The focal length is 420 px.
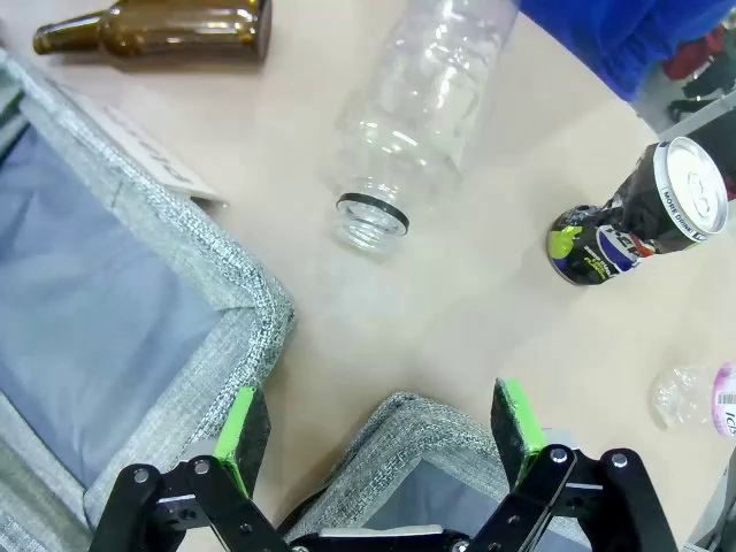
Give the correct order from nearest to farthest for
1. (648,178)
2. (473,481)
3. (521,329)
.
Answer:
1. (648,178)
2. (473,481)
3. (521,329)

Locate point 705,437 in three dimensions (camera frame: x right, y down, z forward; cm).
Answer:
(32.8, 14.9, 29.1)

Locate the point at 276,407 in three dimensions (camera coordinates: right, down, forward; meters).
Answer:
(-0.056, 0.075, 0.241)

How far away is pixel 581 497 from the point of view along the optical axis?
0.278 ft

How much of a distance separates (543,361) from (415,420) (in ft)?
0.34

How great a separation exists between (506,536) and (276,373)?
19.3 cm

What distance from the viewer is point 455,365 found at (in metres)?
0.26

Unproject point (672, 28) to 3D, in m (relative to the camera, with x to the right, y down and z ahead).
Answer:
(0.339, -0.287, 0.311)

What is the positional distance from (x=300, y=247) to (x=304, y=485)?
149 millimetres

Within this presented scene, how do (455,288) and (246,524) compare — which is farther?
(455,288)

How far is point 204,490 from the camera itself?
84 mm

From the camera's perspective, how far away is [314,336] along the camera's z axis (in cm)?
25.0

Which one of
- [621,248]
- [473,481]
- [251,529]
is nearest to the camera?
[251,529]

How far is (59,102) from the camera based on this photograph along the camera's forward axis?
5.70 inches

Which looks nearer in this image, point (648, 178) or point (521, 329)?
point (648, 178)

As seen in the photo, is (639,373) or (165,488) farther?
(639,373)

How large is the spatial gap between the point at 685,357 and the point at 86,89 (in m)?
0.55

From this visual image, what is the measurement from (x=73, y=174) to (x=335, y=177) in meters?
0.19

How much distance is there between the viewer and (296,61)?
27.1 centimetres

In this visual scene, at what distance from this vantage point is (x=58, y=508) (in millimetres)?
186

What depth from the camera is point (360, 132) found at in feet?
0.67

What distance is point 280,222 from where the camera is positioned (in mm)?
255

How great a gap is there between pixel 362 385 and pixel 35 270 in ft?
0.78
